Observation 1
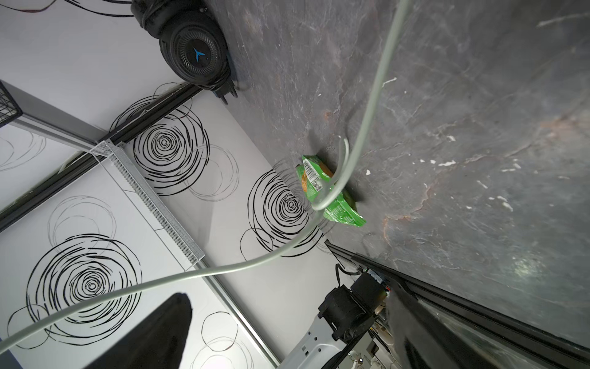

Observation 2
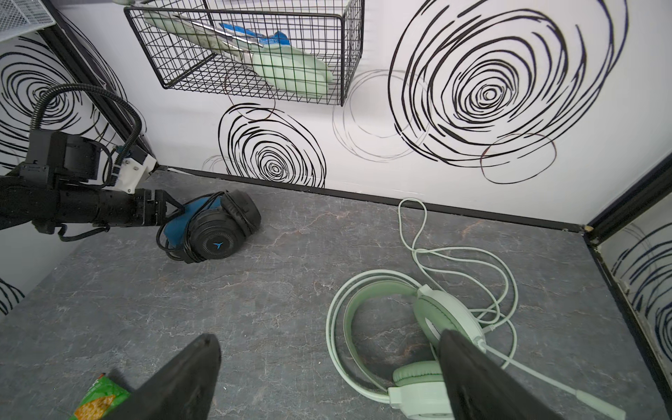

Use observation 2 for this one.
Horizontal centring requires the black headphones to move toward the right.
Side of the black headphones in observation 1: left.
